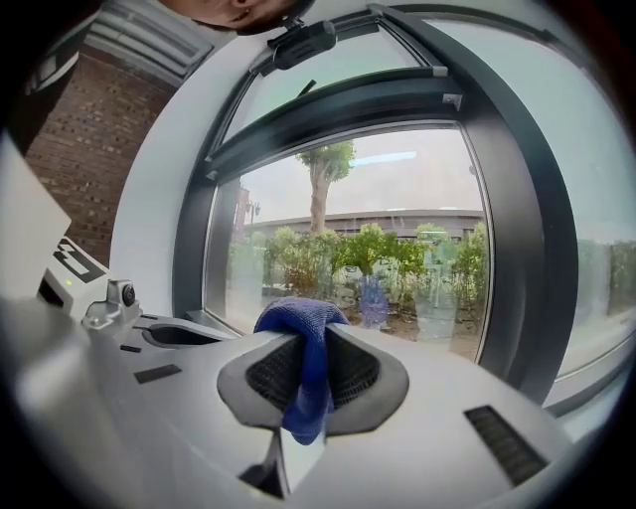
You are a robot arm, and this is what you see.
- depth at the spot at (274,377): 6.4 centimetres
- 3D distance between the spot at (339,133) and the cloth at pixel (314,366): 43.2 centimetres
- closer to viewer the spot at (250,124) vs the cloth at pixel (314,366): The cloth at pixel (314,366)
